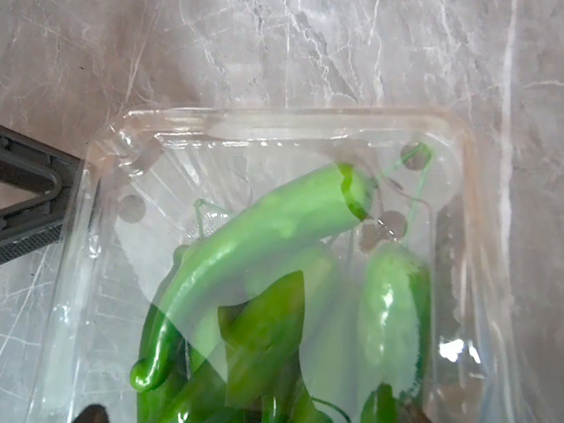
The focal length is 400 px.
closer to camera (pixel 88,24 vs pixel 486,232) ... pixel 486,232
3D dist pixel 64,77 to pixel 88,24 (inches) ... 1.5
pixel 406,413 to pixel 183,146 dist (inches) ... 6.3
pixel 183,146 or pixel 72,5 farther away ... pixel 72,5
